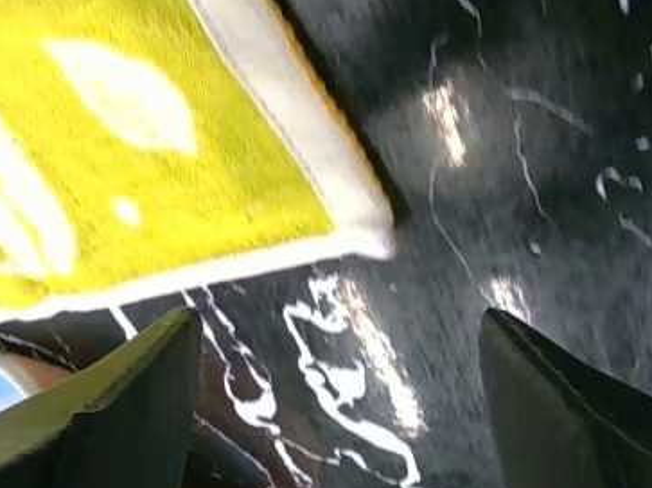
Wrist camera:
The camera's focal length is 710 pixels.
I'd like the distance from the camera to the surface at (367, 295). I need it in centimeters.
18.4 cm.

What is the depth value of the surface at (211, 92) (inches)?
Roughly 6.1 in.

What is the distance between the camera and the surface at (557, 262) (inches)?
6.0 in.

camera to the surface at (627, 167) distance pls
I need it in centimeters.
13.1 cm or so.

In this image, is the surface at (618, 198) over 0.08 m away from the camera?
Yes

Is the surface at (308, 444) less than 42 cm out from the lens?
Yes

